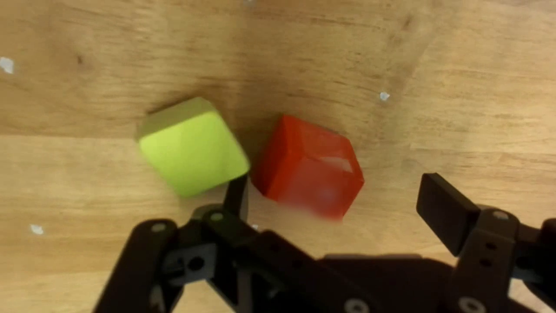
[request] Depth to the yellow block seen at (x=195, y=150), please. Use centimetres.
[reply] Depth: 12.1 centimetres.
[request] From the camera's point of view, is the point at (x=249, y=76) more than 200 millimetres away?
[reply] No.
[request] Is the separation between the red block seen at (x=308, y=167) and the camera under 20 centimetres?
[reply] Yes.
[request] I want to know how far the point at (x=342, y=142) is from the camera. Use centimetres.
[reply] Close to 15.6 centimetres.
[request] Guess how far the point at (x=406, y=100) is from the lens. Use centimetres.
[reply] Roughly 16.6 centimetres.
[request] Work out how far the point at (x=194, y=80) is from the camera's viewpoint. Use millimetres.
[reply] Roughly 140 millimetres.
